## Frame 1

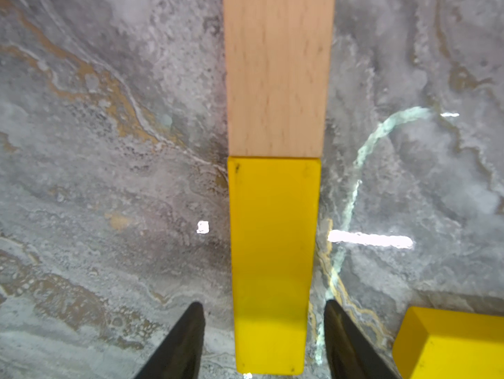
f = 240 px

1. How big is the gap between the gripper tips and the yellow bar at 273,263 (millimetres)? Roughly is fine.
Distance is 24 millimetres.
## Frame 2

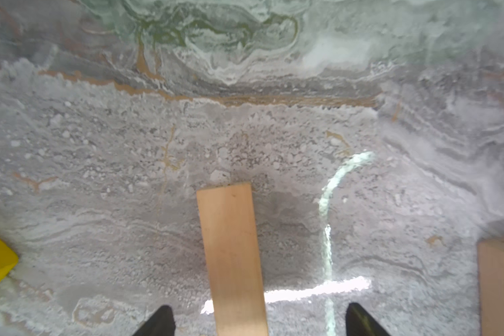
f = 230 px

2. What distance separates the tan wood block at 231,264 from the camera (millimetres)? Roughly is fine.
104 millimetres.
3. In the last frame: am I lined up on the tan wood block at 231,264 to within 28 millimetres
yes
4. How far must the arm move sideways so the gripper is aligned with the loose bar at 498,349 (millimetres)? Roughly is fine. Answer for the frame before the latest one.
That's 95 millimetres to the right.
